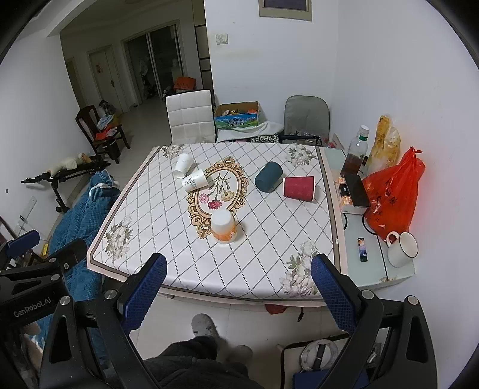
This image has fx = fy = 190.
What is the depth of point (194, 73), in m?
3.131
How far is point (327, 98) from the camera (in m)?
1.117
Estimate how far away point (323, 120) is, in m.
1.214
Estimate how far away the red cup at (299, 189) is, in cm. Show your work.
Actual span ≈ 9.1 cm
Edges: (299, 176), (299, 200)
Span in the image = 200 − 176 = 24 px
Distance = focal length × actual span ÷ span in the image = 190 × 9.1 ÷ 24 = 72.0 cm
